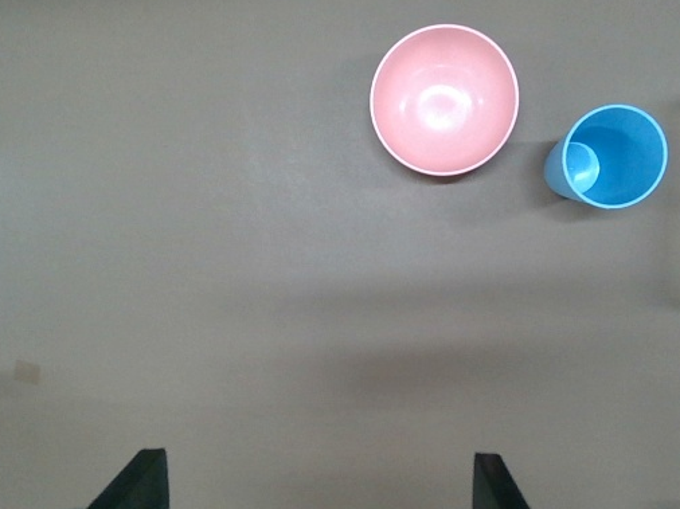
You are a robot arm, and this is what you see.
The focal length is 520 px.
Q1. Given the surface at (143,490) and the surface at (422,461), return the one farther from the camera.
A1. surface at (422,461)

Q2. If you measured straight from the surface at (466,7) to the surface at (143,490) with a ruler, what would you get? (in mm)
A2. 527

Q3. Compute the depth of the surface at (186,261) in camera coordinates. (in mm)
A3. 569

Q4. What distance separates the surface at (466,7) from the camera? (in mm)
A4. 522

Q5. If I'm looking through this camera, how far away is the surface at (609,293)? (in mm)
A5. 525

